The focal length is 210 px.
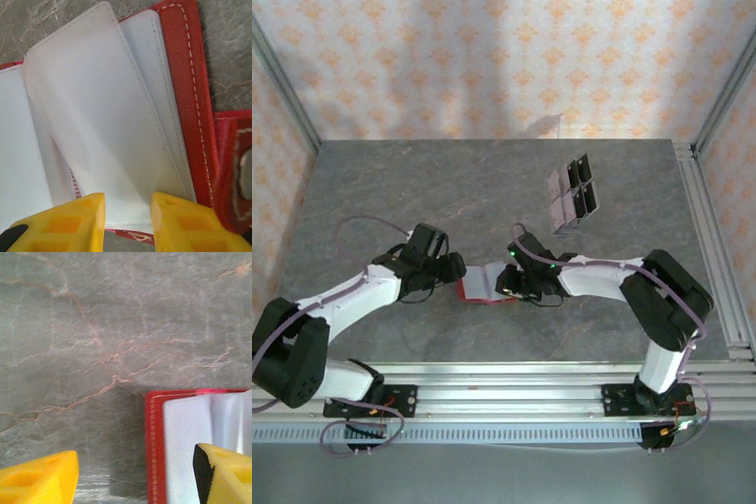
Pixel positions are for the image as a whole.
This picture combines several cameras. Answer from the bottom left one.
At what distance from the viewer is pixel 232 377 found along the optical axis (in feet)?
0.592

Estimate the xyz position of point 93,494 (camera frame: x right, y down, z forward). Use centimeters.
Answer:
(-2.2, 8.1, 14.3)

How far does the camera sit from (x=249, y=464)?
0.226 ft

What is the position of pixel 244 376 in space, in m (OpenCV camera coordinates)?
(0.109, -0.001, 0.185)

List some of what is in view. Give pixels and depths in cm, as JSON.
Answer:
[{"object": "holder", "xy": [154, 451], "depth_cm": 14.7}]

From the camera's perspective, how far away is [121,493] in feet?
0.490

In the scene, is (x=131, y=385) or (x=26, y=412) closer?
(x=26, y=412)

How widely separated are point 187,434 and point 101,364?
80 millimetres

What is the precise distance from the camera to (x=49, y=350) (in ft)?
0.432

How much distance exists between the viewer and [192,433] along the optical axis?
0.494 ft

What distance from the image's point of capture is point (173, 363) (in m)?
0.161

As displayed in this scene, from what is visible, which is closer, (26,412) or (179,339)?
(26,412)

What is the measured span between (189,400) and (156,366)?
3.6cm

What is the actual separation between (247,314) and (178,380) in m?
0.095

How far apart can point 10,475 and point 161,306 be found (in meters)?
0.139

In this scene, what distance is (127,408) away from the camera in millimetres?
149

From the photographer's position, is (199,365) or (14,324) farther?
(199,365)

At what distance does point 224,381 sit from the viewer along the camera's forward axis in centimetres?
17.7
